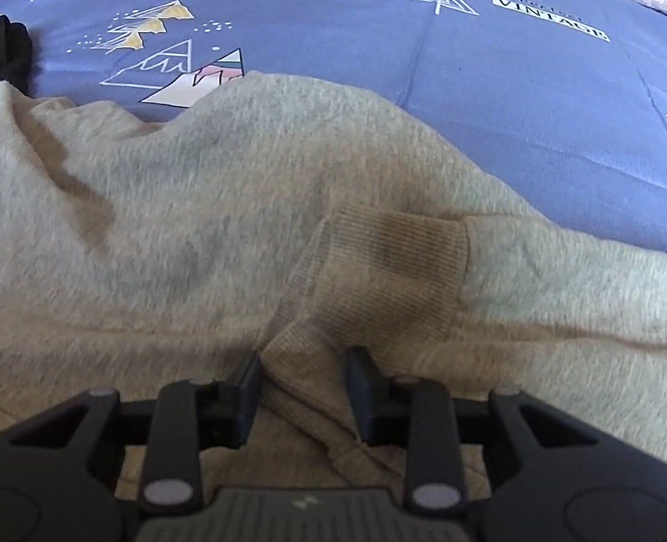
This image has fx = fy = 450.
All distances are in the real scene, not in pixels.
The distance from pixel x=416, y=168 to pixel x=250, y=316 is 0.099 m.
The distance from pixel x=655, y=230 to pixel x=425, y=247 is 0.201 m.
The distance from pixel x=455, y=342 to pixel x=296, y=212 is 0.083 m.
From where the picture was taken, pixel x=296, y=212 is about 0.185 m away.
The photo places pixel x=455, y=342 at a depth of 0.142 m.
